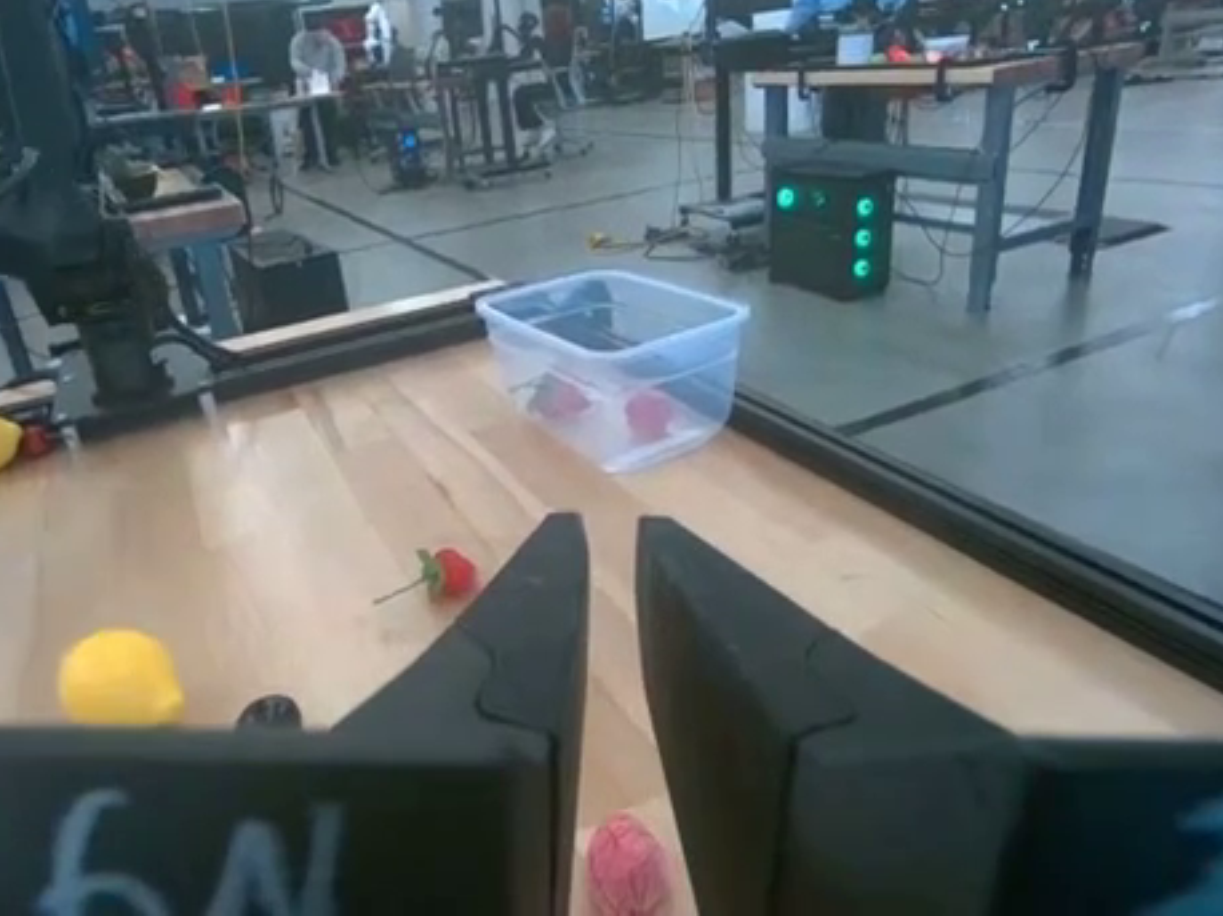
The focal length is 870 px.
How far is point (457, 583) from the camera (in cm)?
45.6
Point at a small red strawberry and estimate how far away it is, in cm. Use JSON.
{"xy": [447, 567], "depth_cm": 45.9}
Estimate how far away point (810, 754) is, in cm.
5.9
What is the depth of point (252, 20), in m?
4.02
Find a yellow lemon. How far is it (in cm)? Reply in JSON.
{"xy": [121, 690], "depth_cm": 36.4}
